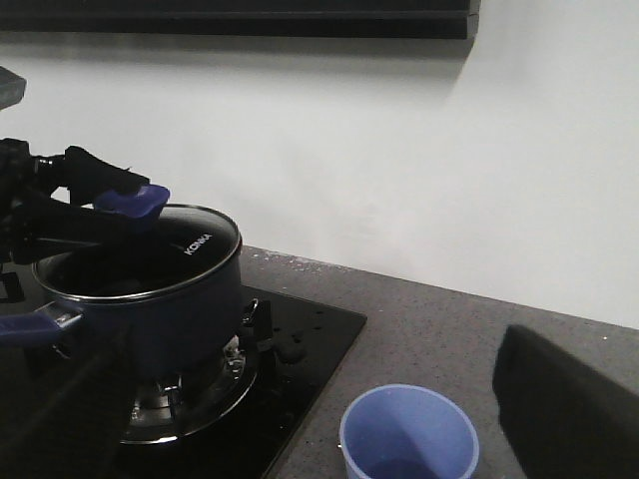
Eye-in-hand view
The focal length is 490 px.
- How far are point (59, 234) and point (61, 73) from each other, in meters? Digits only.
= 0.511
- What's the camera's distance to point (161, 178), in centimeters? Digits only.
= 75.4
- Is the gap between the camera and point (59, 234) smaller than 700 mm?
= Yes.
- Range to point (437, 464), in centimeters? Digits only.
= 33.3
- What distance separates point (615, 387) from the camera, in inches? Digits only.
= 3.1
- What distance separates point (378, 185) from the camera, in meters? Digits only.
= 0.606
